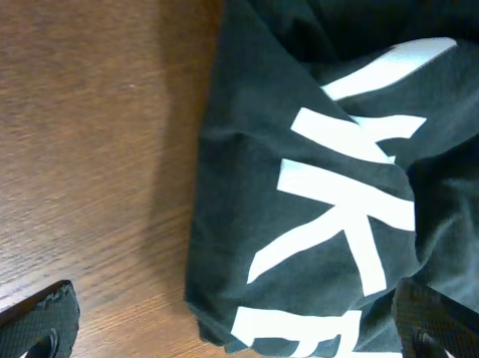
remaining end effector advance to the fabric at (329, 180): 0.072m
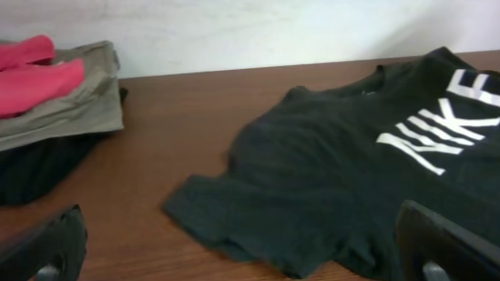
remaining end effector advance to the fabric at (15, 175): 0.201m
